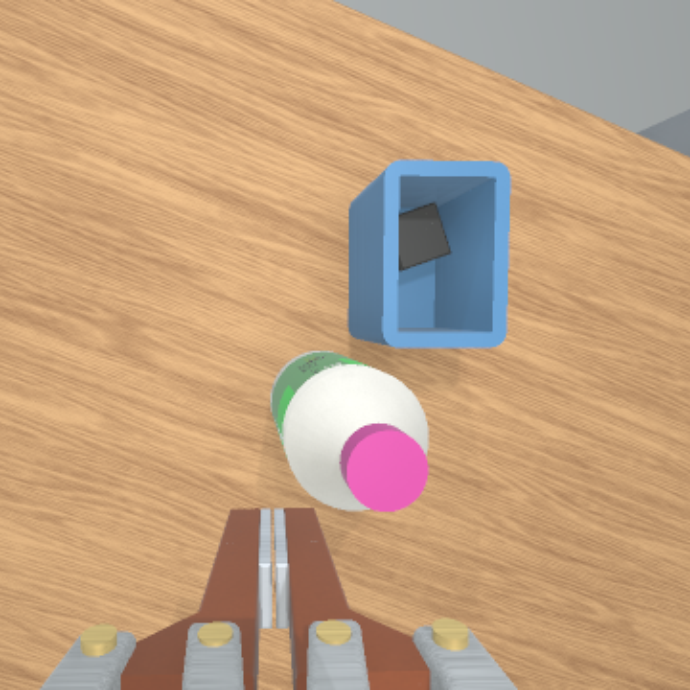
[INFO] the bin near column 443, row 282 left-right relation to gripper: right
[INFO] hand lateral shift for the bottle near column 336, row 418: 2.7 cm to the right
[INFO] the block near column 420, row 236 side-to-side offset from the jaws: 8.8 cm to the right
